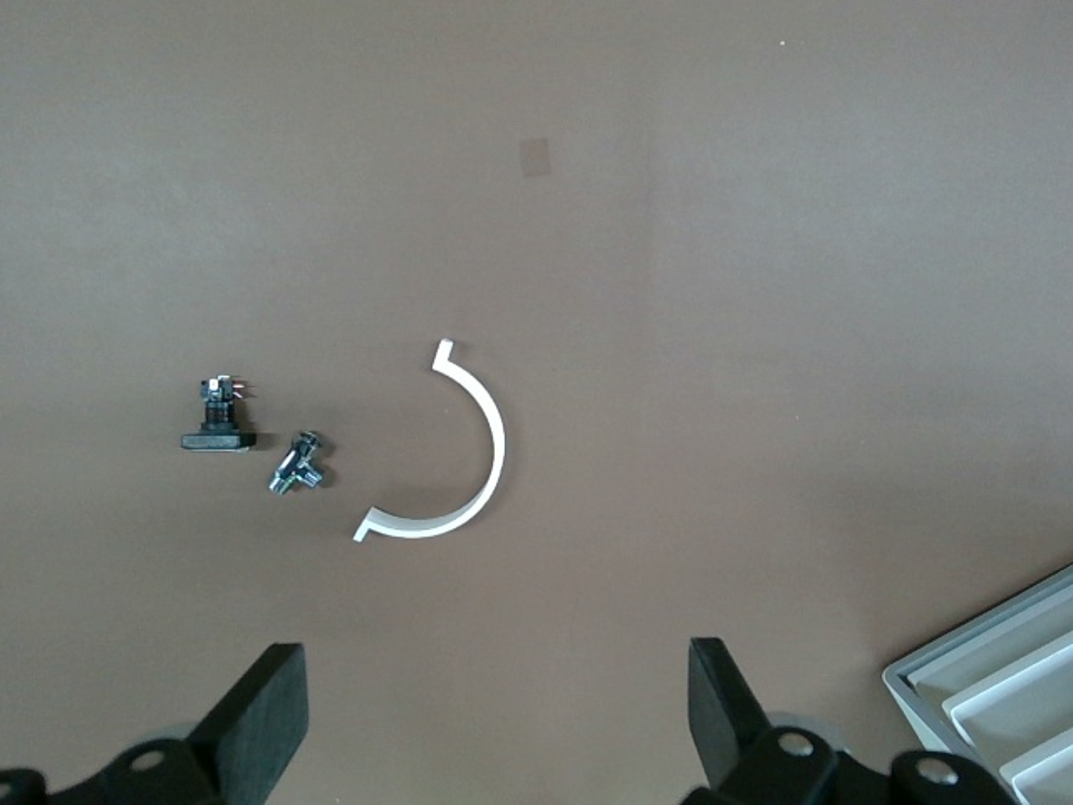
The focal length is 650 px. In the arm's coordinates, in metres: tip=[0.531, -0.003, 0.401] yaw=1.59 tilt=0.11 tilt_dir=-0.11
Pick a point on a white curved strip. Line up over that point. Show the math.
White curved strip: pixel (498, 441)
Going straight down, the gripper lands at: (536, 389)
Offset right in the picture ~ -0.033 m
Offset up in the picture ~ -0.044 m
Picture right, in the arm's axes = (cos(yaw), sin(yaw)) = (cos(1.59), sin(1.59)) = (-0.019, 1.000)
Picture up, in the arm's axes = (-sin(yaw), cos(yaw)) = (-1.000, -0.019)
Move = offset right * picture right + offset up * picture up = -0.033 * (-0.019, 1.000) + (-0.044) * (-1.000, -0.019) = (0.045, -0.032) m
New position = tip + move = (0.531, -0.003) + (0.045, -0.032) = (0.576, -0.035) m
Distance to move = sqrt(0.045**2 + (-0.032)**2) = 0.055 m
Lined up before moving (within 0.02 m)? 0.055 >= 0.02, so no
